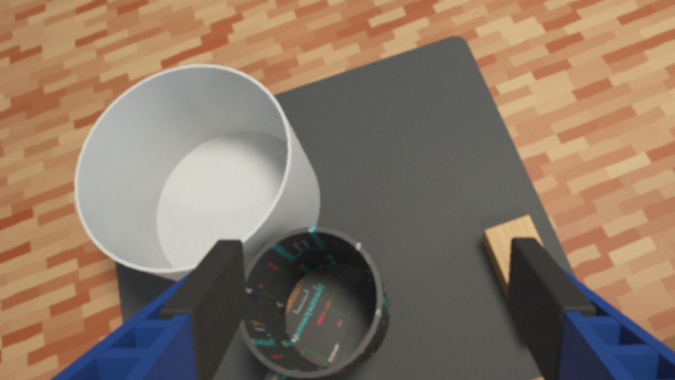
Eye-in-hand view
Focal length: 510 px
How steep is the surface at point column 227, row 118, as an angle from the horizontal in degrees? roughly 89 deg
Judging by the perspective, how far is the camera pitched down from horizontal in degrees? roughly 68 deg
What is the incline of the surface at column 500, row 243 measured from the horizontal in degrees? roughly 0 deg
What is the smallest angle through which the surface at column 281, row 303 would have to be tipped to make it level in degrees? roughly 87 deg
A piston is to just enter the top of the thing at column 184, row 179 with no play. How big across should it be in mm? roughly 123 millimetres
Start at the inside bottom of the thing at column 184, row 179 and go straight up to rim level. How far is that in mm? roughly 85 millimetres
